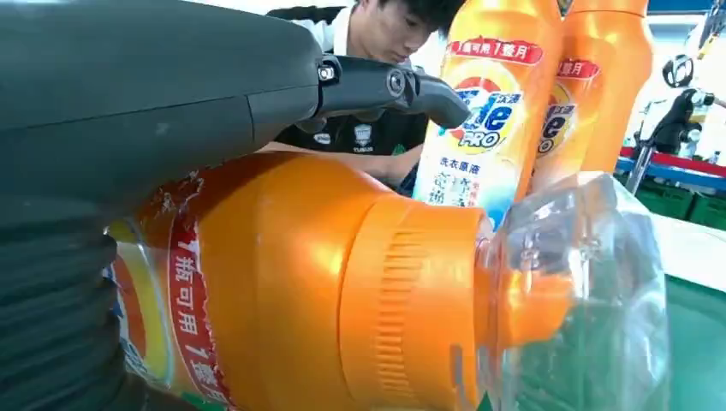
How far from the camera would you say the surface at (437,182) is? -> 277 millimeters
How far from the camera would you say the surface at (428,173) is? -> 283 millimeters
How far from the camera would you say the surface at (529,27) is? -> 237 millimeters
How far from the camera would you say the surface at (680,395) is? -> 209 millimeters
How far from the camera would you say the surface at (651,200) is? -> 1642 millimeters
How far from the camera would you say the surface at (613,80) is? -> 256 millimeters
